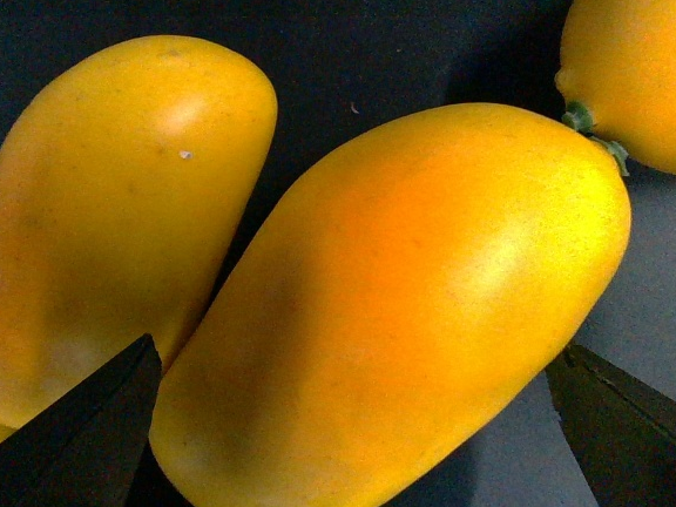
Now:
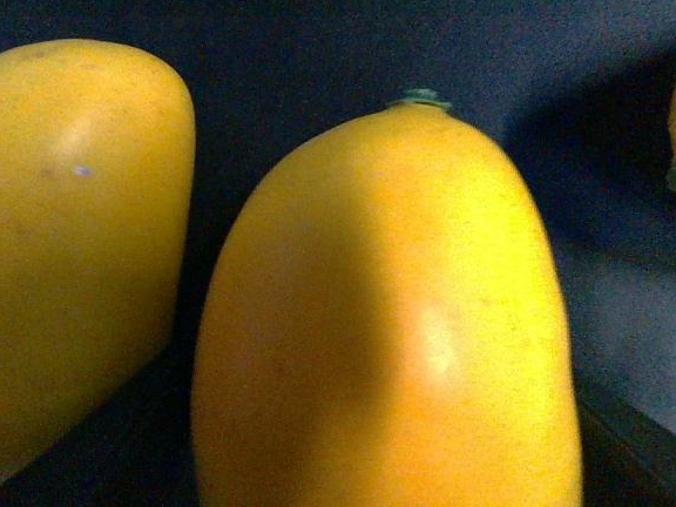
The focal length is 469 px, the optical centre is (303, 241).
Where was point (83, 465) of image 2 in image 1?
on the gripper
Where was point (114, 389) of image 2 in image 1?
on the gripper
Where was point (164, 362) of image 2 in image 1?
on the gripper
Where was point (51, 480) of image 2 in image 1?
on the gripper
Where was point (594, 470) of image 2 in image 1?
on the gripper
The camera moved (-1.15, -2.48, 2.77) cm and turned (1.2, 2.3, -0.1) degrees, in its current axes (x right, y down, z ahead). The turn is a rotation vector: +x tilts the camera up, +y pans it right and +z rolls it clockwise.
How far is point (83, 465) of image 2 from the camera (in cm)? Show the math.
In image 1: it moves with the camera, so can't triangulate
Estimated depth ~ 6.2 cm
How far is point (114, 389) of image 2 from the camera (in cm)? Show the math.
In image 1: it moves with the camera, so can't triangulate
Estimated depth ~ 8.2 cm
